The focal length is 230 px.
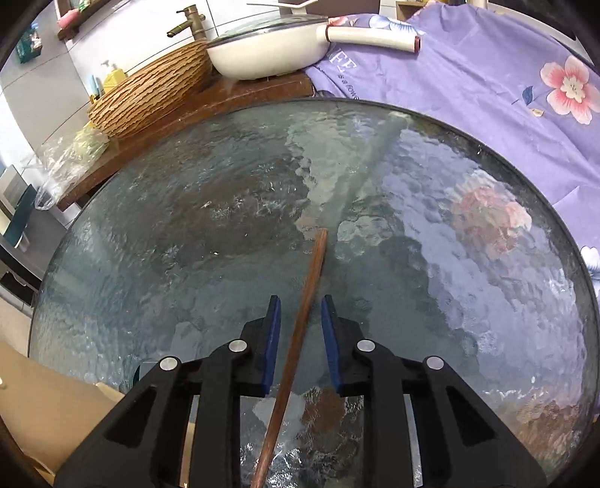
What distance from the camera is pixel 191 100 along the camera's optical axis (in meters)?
0.433

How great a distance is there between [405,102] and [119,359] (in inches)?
20.76

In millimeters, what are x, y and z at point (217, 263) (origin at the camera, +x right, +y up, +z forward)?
(-61, -16, 166)

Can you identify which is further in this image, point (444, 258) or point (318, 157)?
point (318, 157)

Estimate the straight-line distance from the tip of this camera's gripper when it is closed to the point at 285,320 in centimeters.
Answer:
1.5

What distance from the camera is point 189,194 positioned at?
0.221 meters

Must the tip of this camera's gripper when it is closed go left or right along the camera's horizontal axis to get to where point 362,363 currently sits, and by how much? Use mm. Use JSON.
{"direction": "right", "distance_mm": 21}

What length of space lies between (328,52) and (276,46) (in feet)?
0.404

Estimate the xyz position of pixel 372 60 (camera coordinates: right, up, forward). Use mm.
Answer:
(139, 349, 325)

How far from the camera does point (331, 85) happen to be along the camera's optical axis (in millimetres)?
369

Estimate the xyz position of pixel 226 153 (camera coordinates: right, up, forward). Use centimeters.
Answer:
(-8.7, 10.6, 25.2)

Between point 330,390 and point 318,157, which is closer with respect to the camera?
point 330,390

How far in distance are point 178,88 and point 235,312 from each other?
0.518m

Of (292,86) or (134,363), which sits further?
(292,86)

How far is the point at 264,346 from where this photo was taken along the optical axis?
0.081 m

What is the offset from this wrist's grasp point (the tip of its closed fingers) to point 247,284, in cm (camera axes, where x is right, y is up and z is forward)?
(-3.6, 0.8, 2.2)

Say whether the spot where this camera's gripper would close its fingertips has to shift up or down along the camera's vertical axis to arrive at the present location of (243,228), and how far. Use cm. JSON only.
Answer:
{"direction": "up", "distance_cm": 4.8}

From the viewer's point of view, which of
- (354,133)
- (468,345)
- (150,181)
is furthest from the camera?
(150,181)

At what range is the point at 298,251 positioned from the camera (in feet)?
0.522

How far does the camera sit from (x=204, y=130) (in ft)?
1.019

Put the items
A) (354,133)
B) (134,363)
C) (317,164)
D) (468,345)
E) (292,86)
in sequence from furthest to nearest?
(292,86) > (354,133) > (317,164) > (134,363) > (468,345)

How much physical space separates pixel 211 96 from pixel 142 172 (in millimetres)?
253

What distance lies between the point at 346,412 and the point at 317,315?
61 millimetres

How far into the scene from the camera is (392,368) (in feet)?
0.209

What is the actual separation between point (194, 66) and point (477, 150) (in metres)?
0.572

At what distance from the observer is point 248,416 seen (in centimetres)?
10.3

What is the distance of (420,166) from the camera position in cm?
18.5
